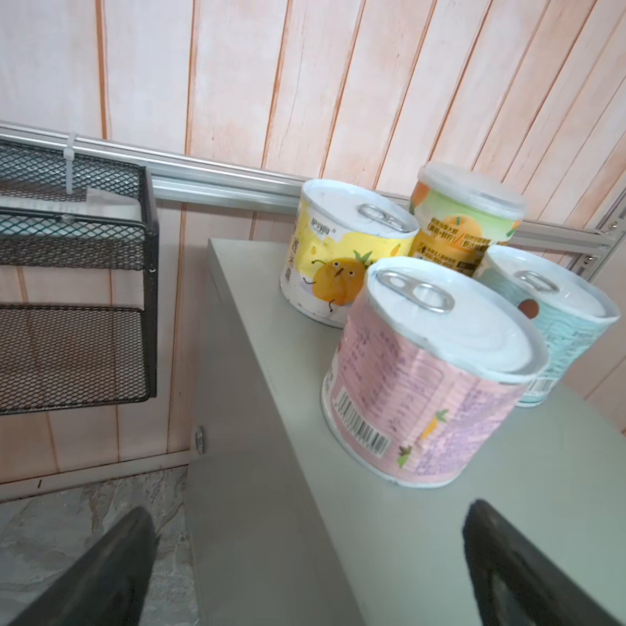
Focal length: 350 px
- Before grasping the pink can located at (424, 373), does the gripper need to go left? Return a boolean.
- false
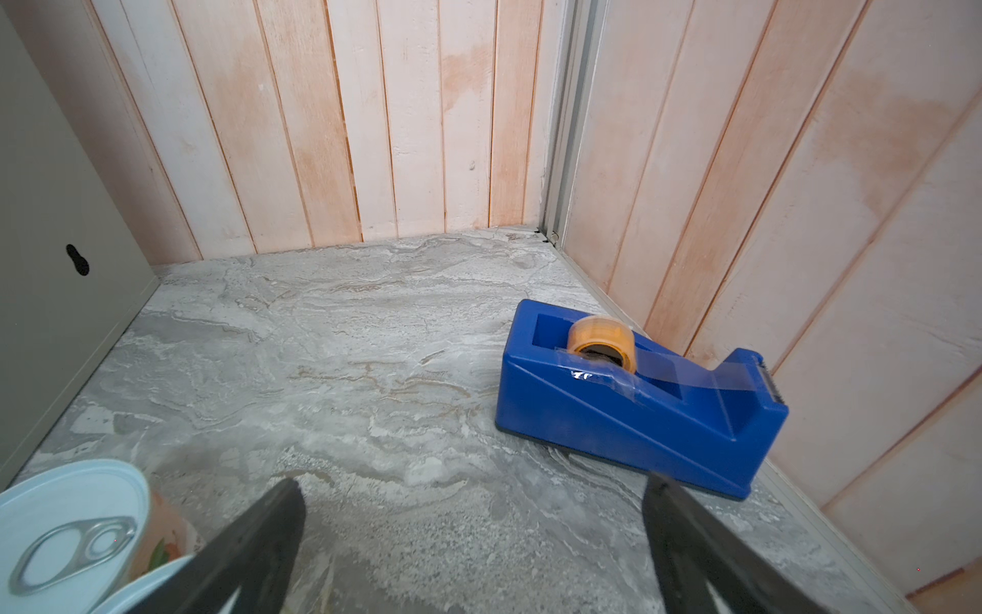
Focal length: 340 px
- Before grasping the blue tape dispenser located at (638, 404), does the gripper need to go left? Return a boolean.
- false
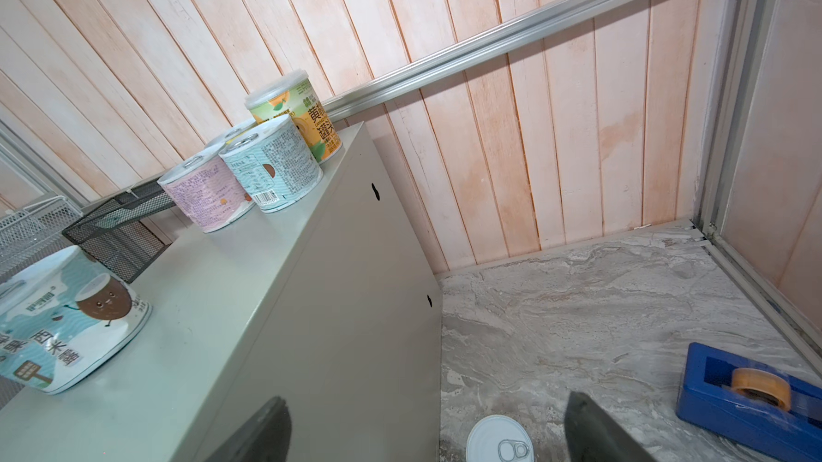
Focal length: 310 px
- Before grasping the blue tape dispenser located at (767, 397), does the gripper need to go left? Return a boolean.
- false
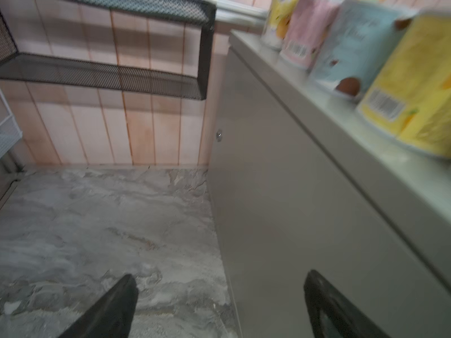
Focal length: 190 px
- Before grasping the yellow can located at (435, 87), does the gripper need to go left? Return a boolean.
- false
